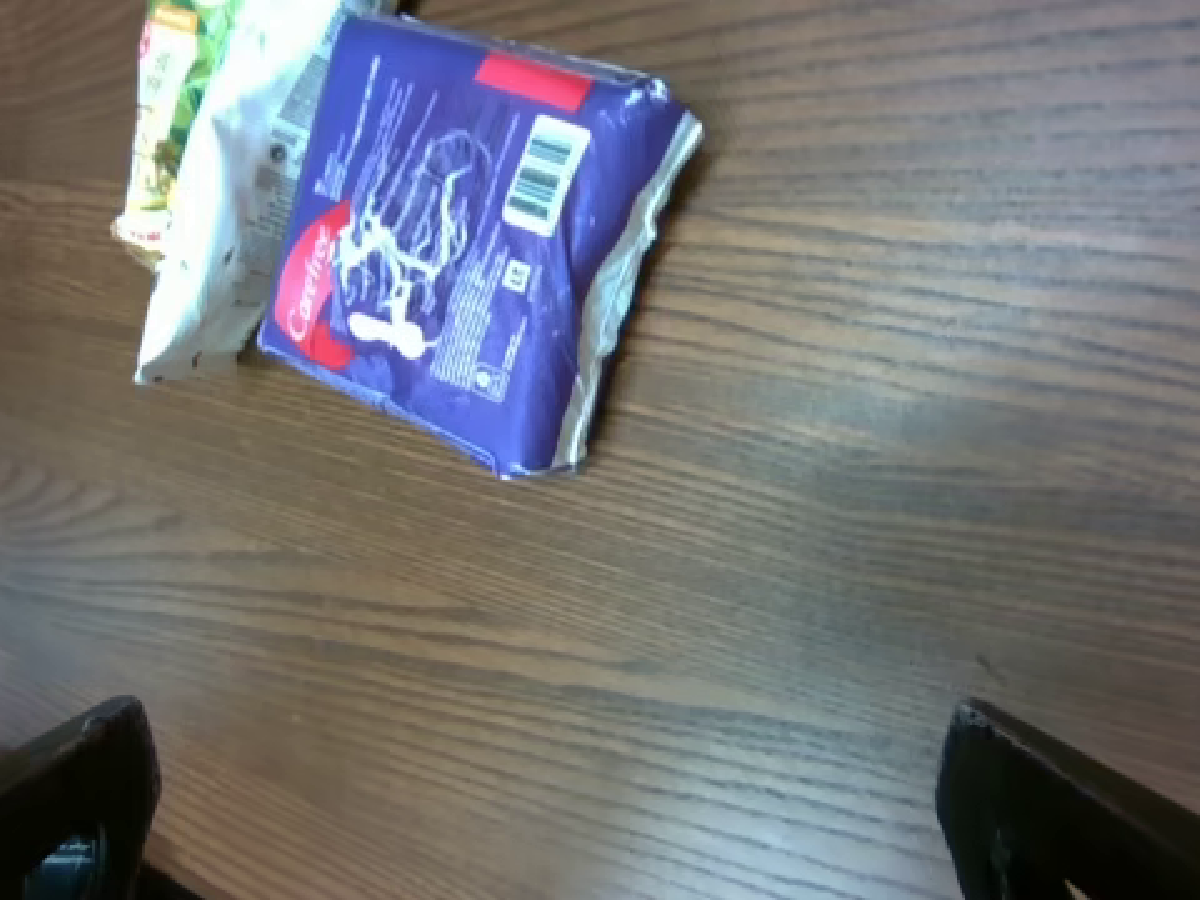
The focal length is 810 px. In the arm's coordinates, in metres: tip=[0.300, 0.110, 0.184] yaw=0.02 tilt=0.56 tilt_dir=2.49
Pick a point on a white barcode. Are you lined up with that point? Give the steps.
White barcode: at (558, 138)
Where the gripper would land: (806, 504)
Gap right in the picture: about -0.066 m
Gap up in the picture: about 0.111 m
Picture right, in the arm's axes = (cos(yaw), sin(yaw)) = (cos(0.02), sin(0.02)) = (1.000, 0.020)
Picture up, in the arm's axes = (-sin(yaw), cos(yaw)) = (-0.020, 1.000)
Move = gap right * picture right + gap up * picture up = -0.066 * (1.000, 0.020) + 0.111 * (-0.020, 1.000) = (-0.068, 0.110) m
New position = tip + move = (0.300, 0.110) + (-0.068, 0.110) = (0.232, 0.220) m
Distance to move = sqrt((-0.068)^2 + 0.110^2) = 0.129 m
Lined up (within 0.02 m)? 0.129 >= 0.02, so no
